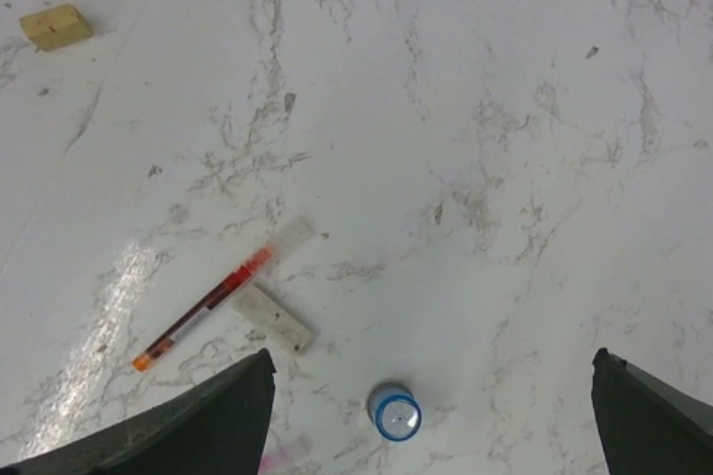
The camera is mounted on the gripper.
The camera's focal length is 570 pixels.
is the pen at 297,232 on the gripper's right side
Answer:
No.
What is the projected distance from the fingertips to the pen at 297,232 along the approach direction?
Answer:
7.9 in.
